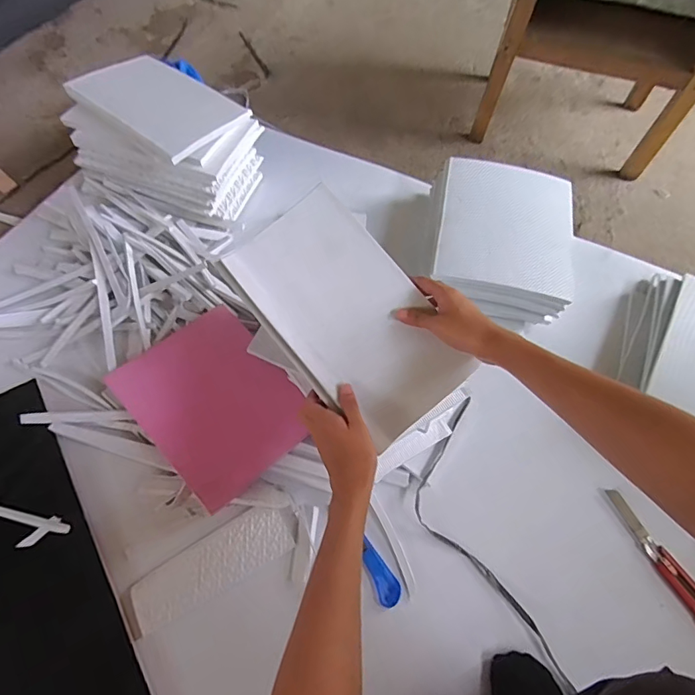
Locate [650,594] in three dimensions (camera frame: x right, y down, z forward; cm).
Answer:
(41.6, 33.9, 61.7)

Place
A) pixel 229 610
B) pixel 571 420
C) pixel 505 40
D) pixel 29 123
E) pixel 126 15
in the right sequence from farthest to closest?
1. pixel 126 15
2. pixel 29 123
3. pixel 505 40
4. pixel 229 610
5. pixel 571 420

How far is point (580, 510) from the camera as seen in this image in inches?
26.08

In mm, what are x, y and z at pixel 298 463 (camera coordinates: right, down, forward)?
(-73, 171, 665)

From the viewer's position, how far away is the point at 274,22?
138.9cm

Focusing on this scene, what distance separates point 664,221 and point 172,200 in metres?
1.05

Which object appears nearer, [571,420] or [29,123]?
[571,420]

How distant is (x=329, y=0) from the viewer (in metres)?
1.48

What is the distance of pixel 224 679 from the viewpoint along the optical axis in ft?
1.75

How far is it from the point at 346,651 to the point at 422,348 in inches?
11.37

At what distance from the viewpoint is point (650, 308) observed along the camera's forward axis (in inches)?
30.66

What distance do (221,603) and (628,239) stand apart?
3.470ft

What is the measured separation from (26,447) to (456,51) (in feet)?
4.75

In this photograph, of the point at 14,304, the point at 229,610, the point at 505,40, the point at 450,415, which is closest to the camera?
the point at 229,610

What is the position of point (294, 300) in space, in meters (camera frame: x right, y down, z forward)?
(-0.058, -0.052, 0.492)

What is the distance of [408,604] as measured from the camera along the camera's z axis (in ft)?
1.95

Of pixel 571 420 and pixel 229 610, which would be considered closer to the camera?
pixel 571 420

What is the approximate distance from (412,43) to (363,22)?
194 mm

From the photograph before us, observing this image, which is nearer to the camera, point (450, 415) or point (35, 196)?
point (450, 415)

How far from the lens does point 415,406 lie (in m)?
0.48

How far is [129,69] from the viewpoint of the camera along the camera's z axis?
0.79m

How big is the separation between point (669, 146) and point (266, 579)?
1336 millimetres

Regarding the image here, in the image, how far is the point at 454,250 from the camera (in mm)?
754
